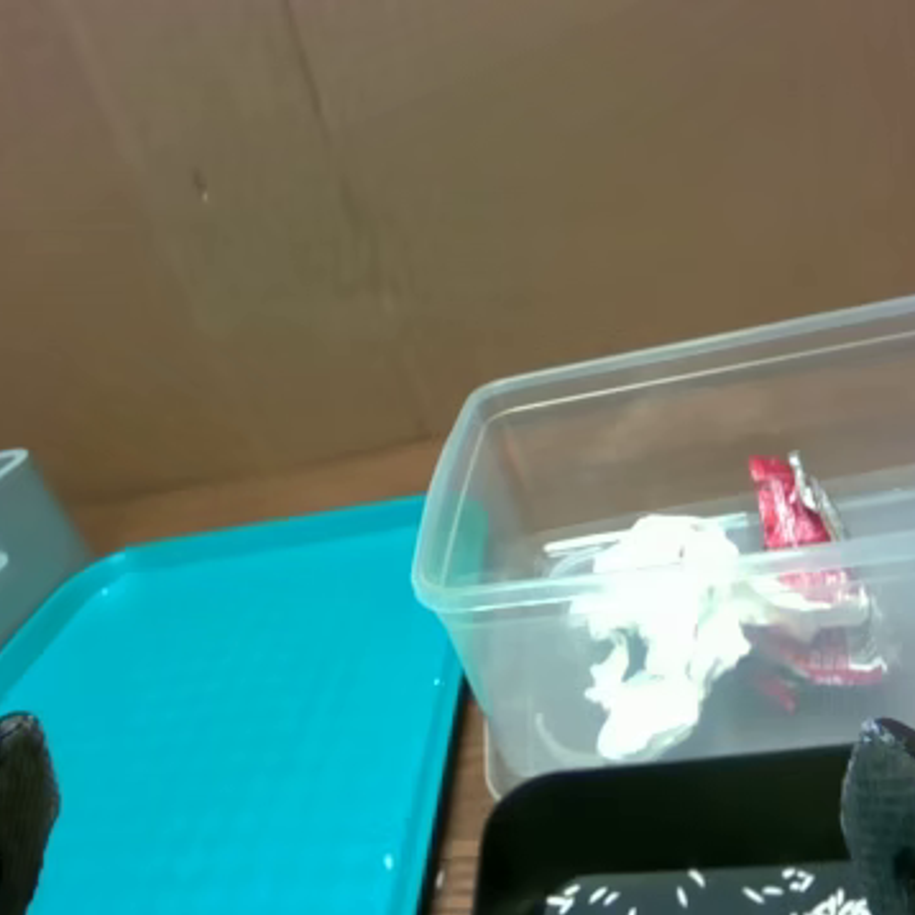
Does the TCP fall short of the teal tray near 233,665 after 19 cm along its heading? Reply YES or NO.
YES

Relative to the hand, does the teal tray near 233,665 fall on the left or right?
left

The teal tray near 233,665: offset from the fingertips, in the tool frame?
left by 11.7 cm, down by 22.0 cm, forward by 29.0 cm

